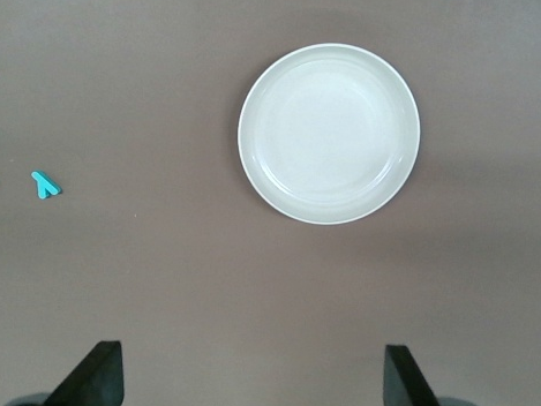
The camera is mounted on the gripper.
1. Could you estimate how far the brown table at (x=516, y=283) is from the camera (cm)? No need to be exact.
Roughly 55 cm
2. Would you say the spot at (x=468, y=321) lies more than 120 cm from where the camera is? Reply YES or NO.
NO
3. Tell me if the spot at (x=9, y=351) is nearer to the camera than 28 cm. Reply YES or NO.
NO
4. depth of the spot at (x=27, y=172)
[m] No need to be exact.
Roughly 0.52 m
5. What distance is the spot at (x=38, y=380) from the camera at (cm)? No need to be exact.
Roughly 61 cm
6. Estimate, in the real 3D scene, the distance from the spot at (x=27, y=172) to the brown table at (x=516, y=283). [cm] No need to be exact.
Roughly 61 cm
